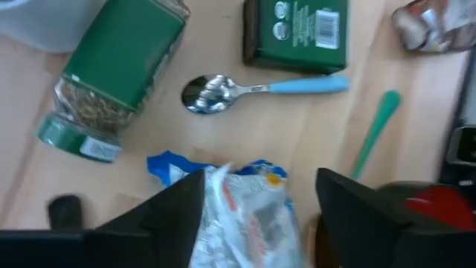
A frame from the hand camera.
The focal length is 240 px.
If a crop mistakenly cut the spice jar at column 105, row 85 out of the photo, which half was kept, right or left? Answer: right
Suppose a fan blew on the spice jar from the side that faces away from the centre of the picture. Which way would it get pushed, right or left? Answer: right
